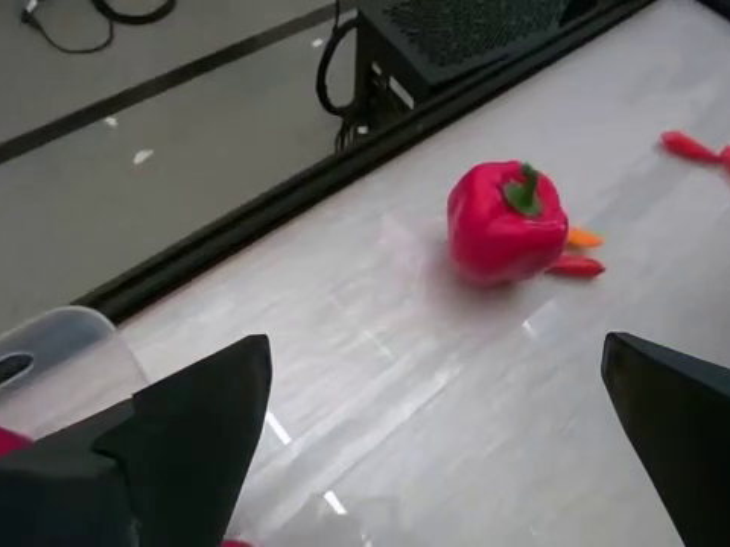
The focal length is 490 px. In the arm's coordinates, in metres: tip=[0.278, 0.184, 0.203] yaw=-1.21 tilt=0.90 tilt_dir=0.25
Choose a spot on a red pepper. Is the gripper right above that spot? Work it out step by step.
Red pepper: at (505, 215)
Where the gripper would land: (361, 494)
Offset right in the image ≈ 0.075 m
Offset up in the image ≈ 0.144 m
Image right, in the arm's axes = (cos(yaw), sin(yaw)) = (cos(-1.21), sin(-1.21)) = (0.353, -0.936)
Image up, in the arm's axes = (-sin(yaw), cos(yaw)) = (0.936, 0.353)
Move = offset right × image right + offset up × image up = 0.075 × (0.353, -0.936) + 0.144 × (0.936, 0.353) = (0.161, -0.019) m
New position = tip + move = (0.278, 0.184) + (0.161, -0.019) = (0.439, 0.165) m
Length of the move = √(0.161² + (-0.019)²) = 0.162 m
Lined up (within 0.02 m)? 0.162 ≥ 0.02, so no
